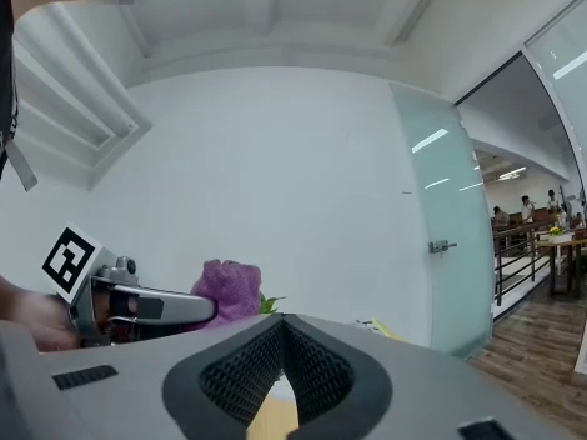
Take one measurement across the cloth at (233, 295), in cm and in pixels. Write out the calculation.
True size ≈ 6.7 cm
Opposite edges: (197, 295), (259, 295)
Size in the image = 259 - 197 = 62 px
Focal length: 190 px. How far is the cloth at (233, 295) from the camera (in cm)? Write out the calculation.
Distance from the camera = focal length · true size / size in the image = 190 · 6.7 / 62 = 20.5 cm
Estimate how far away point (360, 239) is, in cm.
116.5
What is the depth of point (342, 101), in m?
1.28
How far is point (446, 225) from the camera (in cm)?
120.4
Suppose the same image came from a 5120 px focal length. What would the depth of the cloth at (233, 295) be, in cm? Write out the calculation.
Distance from the camera = focal length · true size / size in the image = 5120 · 6.7 / 62 = 553.3 cm
